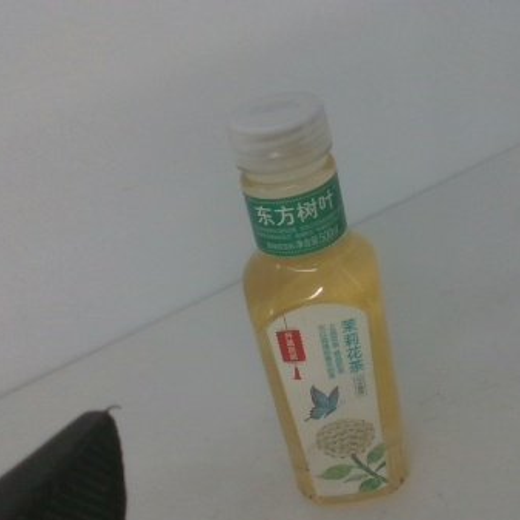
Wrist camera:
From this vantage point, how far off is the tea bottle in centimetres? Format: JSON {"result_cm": 28.9}
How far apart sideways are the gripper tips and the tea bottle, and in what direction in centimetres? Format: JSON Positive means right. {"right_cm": -0.3}
